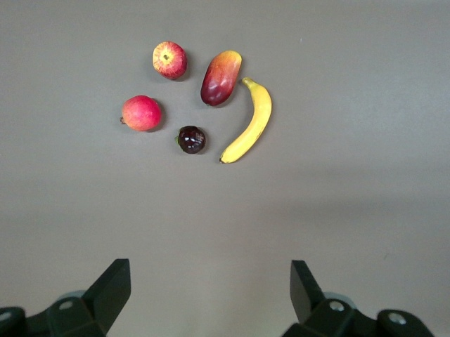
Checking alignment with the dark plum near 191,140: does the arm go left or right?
left
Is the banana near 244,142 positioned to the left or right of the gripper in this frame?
right
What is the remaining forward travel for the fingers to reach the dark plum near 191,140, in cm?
41 cm
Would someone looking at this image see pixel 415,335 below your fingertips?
yes
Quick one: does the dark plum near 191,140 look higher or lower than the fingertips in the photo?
higher
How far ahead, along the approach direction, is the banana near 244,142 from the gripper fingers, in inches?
17 in
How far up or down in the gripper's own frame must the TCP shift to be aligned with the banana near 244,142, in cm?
9 cm up
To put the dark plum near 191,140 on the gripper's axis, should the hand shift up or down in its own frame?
up
